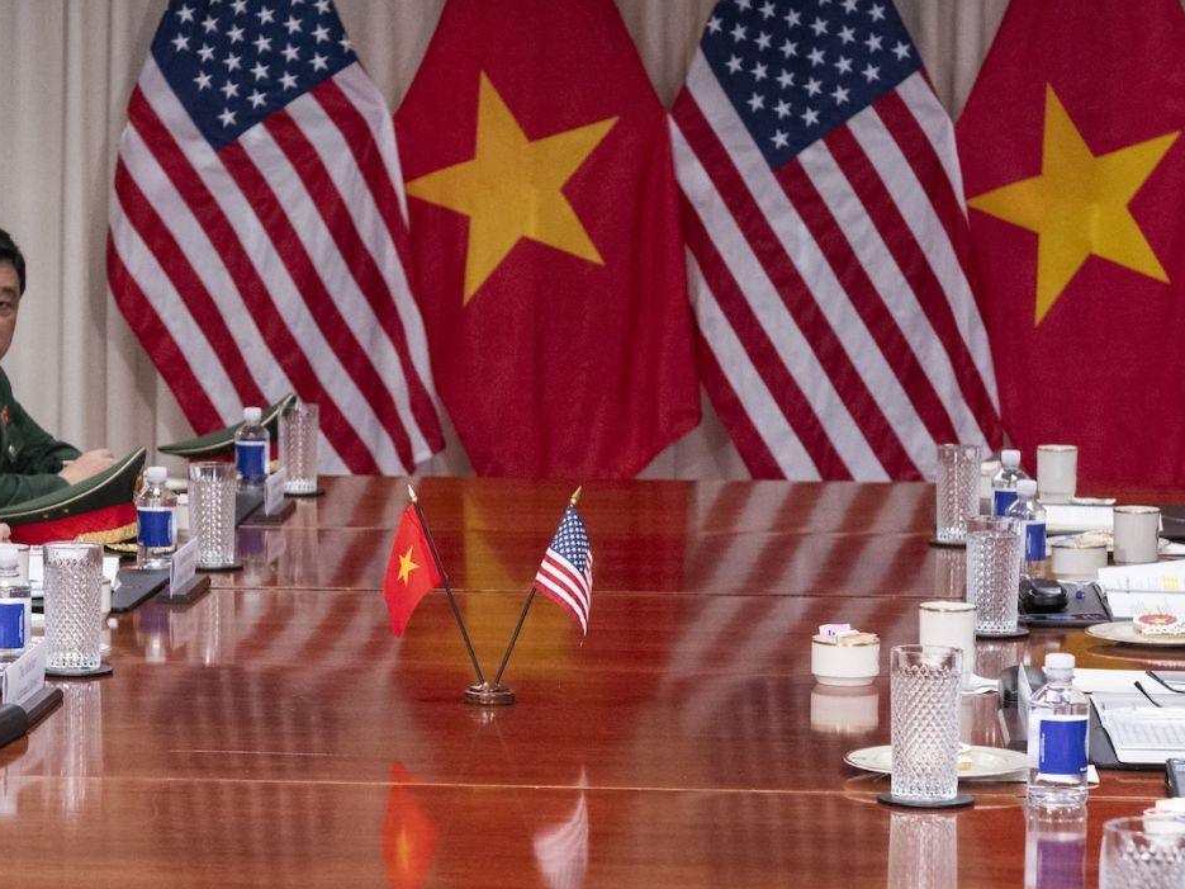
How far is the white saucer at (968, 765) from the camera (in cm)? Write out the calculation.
Opposite edges: (844, 759), (1029, 764)
Physical size: about 20.2 cm
Apparent size = sqrt((1029 - 844)^2 + (764 - 759)^2) = 185 px
Focal length: about 2740 px
Depth = focal length * physical size / apparent size = 2740 * 20.2 / 185 = 299.2 cm
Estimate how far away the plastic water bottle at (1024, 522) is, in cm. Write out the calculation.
Opposite edges: (1019, 482), (1046, 561)
Physical size: about 15.3 cm
Apparent size = sqrt((1046 - 1019)^2 + (561 - 482)^2) = 83 px
Depth = focal length * physical size / apparent size = 2740 * 15.3 / 83 = 505.1 cm
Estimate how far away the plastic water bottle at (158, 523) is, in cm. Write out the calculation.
Opposite edges: (153, 465), (158, 568)
Physical size: about 17.8 cm
Apparent size = sqrt((158 - 153)^2 + (568 - 465)^2) = 103 px
Depth = focal length * physical size / apparent size = 2740 * 17.8 / 103 = 473.5 cm
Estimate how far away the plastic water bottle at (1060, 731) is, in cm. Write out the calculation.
Opposite edges: (1063, 652), (1059, 810)
Physical size: about 16.2 cm
Apparent size = sqrt((1063 - 1059)^2 + (810 - 652)^2) = 158 px
Depth = focal length * physical size / apparent size = 2740 * 16.2 / 158 = 280.9 cm
